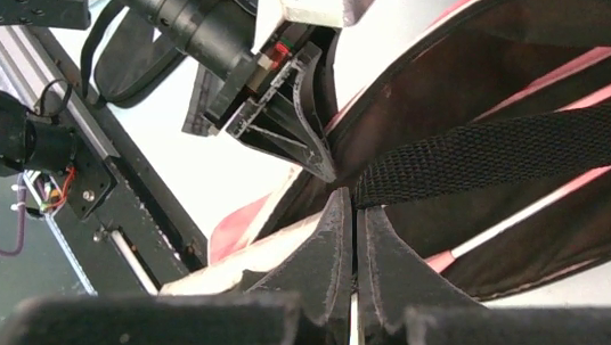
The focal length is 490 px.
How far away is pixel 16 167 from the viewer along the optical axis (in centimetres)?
61.9

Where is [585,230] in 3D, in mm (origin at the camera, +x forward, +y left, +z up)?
(355, -213, -45)

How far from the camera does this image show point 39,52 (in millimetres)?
766

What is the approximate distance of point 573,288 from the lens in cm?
39.4

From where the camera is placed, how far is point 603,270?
384mm

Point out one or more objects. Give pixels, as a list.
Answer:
- black strap (603,139)

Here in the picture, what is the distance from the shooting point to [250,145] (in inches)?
13.89

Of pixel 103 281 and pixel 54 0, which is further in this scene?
pixel 103 281

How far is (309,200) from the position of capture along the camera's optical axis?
382 millimetres

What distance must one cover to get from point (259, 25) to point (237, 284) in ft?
0.641

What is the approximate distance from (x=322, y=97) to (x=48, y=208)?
0.509 metres

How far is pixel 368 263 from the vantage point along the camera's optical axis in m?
0.091

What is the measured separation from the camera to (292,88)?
0.300m

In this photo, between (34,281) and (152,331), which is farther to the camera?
(34,281)

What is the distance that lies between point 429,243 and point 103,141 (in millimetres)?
468

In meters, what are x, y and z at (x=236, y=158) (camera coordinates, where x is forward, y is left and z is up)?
(0.572, 0.076, 0.016)

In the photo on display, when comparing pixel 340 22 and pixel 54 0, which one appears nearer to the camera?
pixel 340 22

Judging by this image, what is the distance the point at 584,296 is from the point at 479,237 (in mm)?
104
